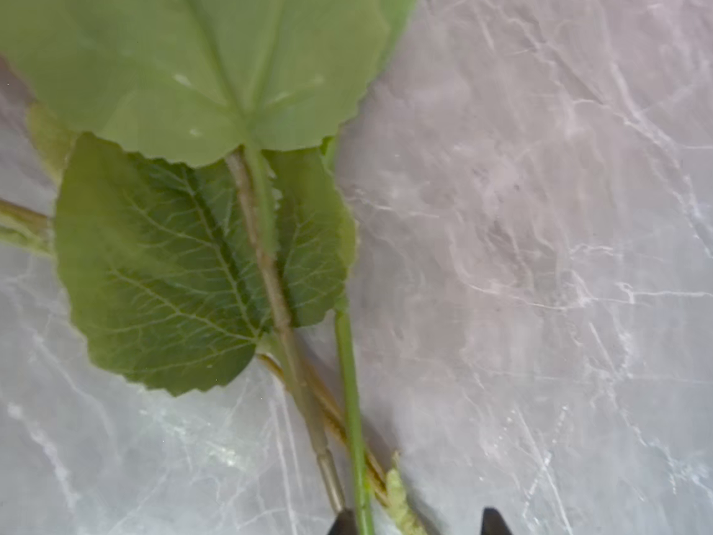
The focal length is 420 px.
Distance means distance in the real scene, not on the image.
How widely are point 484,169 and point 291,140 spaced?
0.228ft

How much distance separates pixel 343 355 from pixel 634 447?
118mm

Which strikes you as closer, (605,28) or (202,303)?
(202,303)

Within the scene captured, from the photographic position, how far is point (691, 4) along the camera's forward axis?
0.16m

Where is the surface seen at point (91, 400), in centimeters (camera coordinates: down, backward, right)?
(3.8, -13.7, -7.8)

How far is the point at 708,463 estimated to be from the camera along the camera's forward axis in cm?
14.5

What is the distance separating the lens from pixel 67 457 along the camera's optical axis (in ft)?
0.44

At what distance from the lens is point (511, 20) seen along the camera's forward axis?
0.505 feet

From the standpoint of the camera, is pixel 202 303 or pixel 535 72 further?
pixel 535 72

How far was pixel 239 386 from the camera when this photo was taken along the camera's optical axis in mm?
139

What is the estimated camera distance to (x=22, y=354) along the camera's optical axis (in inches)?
5.40

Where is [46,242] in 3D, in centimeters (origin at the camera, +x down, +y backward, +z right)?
(-0.6, -13.9, -9.0)

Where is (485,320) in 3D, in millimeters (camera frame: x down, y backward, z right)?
(18, -145, 47)

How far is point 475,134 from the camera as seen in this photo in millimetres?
150

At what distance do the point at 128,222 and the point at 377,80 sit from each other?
0.288 feet

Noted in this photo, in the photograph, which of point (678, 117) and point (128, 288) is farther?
point (678, 117)

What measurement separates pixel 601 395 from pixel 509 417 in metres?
0.04

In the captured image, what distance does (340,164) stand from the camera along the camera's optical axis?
14.6 cm

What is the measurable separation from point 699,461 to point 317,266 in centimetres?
16.6

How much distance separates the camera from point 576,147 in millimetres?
152

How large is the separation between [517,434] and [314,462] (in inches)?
2.84
